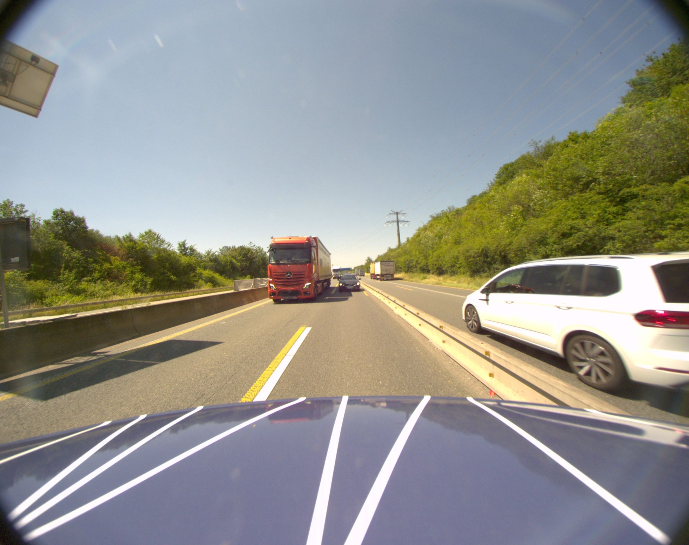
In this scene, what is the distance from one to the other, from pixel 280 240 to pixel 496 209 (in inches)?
768

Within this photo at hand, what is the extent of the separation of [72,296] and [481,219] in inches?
1798

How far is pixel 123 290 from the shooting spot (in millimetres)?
30239

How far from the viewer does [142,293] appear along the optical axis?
33290 millimetres

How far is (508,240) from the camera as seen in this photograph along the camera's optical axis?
59.3 ft

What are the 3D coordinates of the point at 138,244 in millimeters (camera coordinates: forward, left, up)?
(36582, 31342, 4633)

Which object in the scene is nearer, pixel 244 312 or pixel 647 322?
pixel 647 322

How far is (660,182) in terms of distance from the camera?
1195 centimetres

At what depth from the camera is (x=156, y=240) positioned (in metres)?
42.6

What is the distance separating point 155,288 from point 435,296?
132 ft

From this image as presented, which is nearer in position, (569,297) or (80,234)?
(569,297)

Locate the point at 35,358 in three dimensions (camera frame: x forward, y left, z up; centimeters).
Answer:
(465, 596, -160)

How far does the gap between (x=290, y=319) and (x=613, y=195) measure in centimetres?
1818

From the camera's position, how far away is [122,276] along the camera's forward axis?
3226 cm

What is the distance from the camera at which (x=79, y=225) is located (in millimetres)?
31344

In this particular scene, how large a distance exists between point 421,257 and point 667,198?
98.6 ft

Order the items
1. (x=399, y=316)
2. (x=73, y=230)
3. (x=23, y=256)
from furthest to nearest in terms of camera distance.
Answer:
(x=73, y=230)
(x=399, y=316)
(x=23, y=256)

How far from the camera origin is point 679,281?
2238 millimetres

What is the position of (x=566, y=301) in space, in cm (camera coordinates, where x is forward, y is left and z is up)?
(333, -304, -36)

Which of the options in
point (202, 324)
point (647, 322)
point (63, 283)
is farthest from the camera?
point (63, 283)

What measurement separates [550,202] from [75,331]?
2385 centimetres

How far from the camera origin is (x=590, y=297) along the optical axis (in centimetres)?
306
